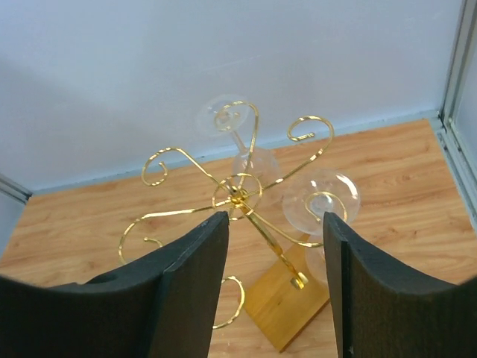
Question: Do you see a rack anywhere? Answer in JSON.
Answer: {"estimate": true}

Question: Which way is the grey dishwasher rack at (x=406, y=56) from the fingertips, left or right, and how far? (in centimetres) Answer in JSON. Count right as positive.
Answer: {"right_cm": null}

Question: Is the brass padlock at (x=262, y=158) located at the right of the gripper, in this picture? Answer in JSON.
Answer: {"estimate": null}

